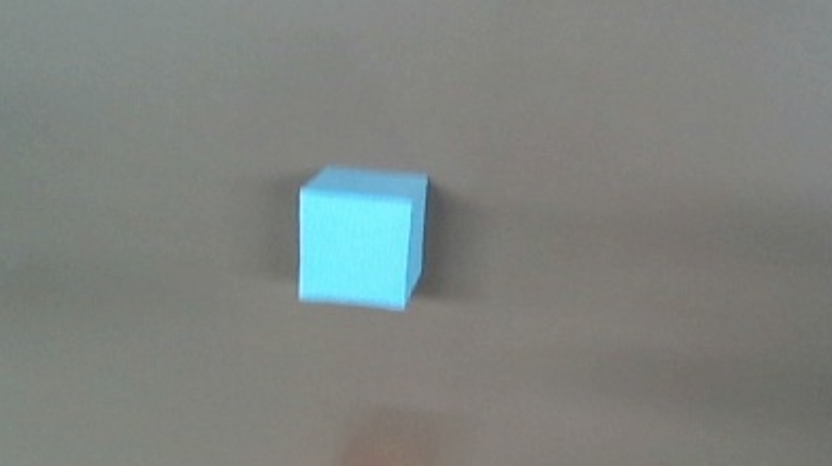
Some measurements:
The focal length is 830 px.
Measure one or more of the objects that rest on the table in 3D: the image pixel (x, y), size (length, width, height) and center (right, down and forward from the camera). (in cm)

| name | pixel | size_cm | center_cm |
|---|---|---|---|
| light blue cube | [360, 233] | [6.6, 6.2, 6.6] | [-2.4, -0.1, 47.1] |

